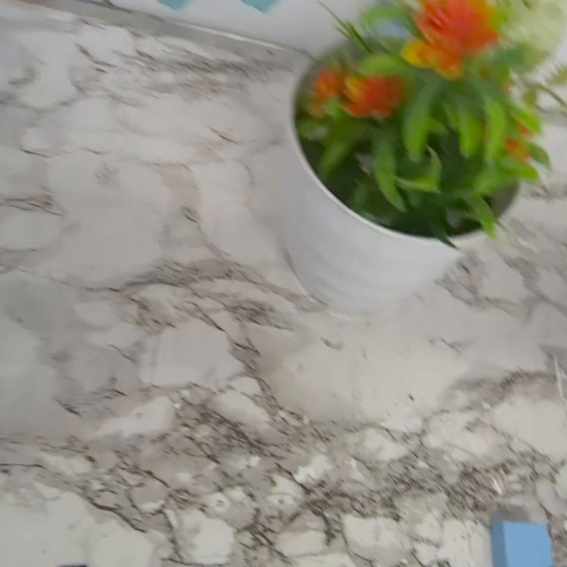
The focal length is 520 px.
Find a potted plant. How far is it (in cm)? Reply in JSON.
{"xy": [416, 123], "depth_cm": 18.2}
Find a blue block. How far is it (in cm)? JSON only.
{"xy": [520, 541], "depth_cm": 29.5}
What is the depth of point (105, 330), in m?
0.311
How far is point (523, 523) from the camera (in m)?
0.299
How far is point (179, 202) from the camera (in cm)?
35.9
